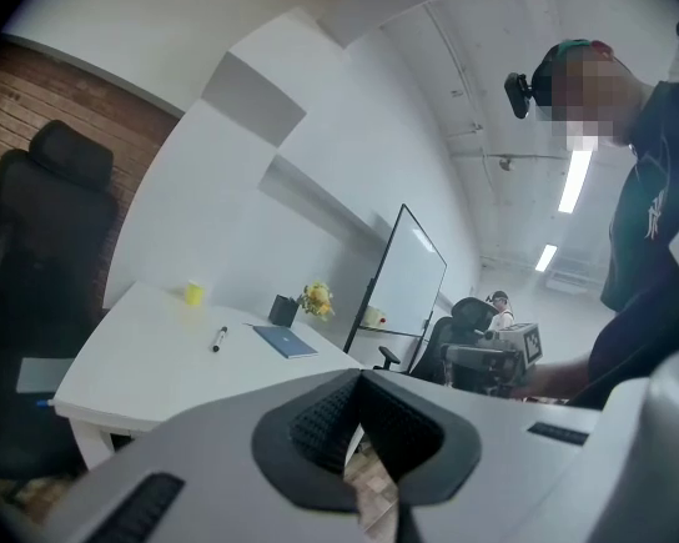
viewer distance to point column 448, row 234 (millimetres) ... 2402
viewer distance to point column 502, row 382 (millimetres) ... 203
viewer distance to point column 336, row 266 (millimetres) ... 1367
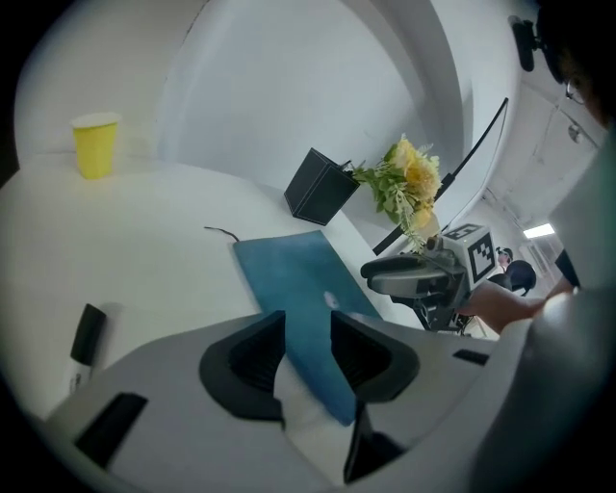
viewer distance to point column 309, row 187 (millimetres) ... 246
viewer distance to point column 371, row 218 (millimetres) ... 1021
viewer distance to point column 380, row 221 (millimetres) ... 1149
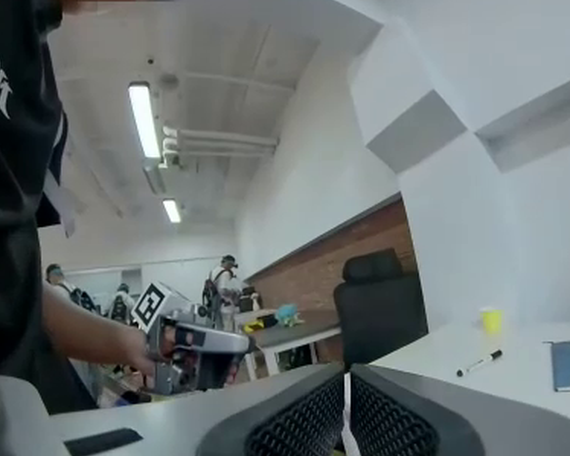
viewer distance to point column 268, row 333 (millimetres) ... 1550
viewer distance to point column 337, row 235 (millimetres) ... 1884
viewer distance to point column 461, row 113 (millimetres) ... 663
